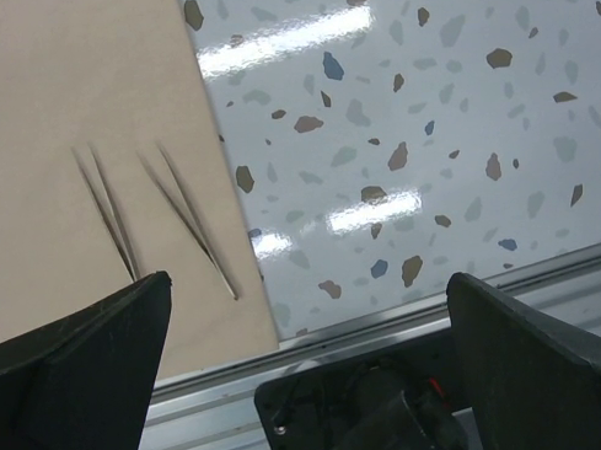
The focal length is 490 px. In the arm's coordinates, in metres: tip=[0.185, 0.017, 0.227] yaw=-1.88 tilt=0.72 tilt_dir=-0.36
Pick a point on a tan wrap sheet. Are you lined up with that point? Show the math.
Tan wrap sheet: at (51, 42)
Going straight down, the gripper lands at: (298, 206)
Offset right in the image ≈ -0.170 m
Offset up in the image ≈ 0.115 m
Image right, in the arm's axes = (cos(yaw), sin(yaw)) = (cos(-1.88), sin(-1.88)) = (-0.304, -0.953)
Image up, in the arm's axes = (-sin(yaw), cos(yaw)) = (0.953, -0.304)
Move = offset right × image right + offset up × image up = -0.170 × (-0.304, -0.953) + 0.115 × (0.953, -0.304) = (0.161, 0.127) m
New position = tip + move = (0.185, 0.017) + (0.161, 0.127) = (0.346, 0.144) m
Distance to move = √(0.161² + 0.127²) = 0.205 m
Lined up (within 0.02 m)? 0.205 ≥ 0.02, so no
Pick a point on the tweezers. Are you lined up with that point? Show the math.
Tweezers: at (193, 225)
Going straight down, the gripper lands at: (298, 206)
Offset right in the image ≈ -0.079 m
Offset up in the image ≈ -0.014 m
Image right, in the arm's axes = (cos(yaw), sin(yaw)) = (cos(-1.88), sin(-1.88)) = (-0.304, -0.953)
Image up, in the arm's axes = (-sin(yaw), cos(yaw)) = (0.953, -0.304)
Move = offset right × image right + offset up × image up = -0.079 × (-0.304, -0.953) + (-0.014) × (0.953, -0.304) = (0.011, 0.080) m
New position = tip + move = (0.185, 0.017) + (0.011, 0.080) = (0.196, 0.097) m
Distance to move = √(0.011² + 0.080²) = 0.081 m
Lined up (within 0.02 m)? 0.081 ≥ 0.02, so no
